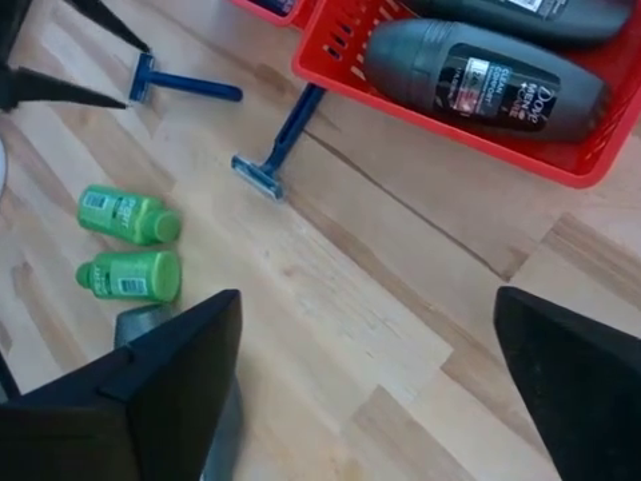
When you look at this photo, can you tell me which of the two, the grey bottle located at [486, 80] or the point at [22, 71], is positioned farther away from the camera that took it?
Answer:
The point at [22, 71] is further.
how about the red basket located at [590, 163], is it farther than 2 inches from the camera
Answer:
Yes.
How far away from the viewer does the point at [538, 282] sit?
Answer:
About 20.5 centimeters.
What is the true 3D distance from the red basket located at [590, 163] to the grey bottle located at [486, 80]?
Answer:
That's roughly 5.9 centimeters.
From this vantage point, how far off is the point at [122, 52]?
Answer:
Depth: 39.1 centimeters.
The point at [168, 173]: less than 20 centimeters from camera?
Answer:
No.
